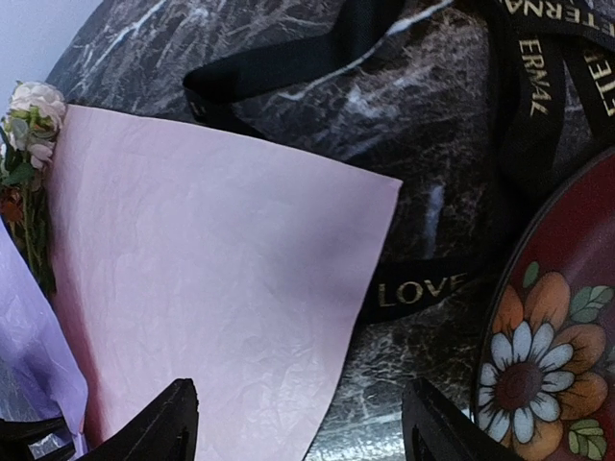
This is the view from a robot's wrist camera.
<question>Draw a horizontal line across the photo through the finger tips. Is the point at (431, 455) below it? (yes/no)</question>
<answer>Yes.</answer>
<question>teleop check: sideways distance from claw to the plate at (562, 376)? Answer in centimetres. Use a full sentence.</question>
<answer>The lateral offset of the plate at (562, 376) from the gripper fingertips is 9.4 cm to the right.</answer>
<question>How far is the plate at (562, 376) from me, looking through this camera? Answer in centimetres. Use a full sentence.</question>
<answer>Relative to the camera, the plate at (562, 376) sits at a depth of 8.4 cm.</answer>
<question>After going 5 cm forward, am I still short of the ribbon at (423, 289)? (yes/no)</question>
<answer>no</answer>
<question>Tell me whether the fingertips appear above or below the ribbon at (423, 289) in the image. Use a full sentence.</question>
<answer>The fingertips appear below the ribbon at (423, 289) in the image.</answer>
